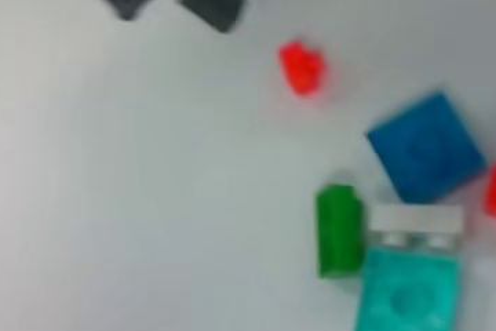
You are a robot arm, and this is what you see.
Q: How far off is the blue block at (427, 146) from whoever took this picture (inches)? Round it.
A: Around 12 inches
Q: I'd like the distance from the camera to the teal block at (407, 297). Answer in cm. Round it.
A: Around 28 centimeters
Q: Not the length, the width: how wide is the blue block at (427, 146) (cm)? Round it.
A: Around 3 centimeters
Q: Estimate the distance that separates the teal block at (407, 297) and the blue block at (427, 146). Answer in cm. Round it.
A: Around 5 centimeters
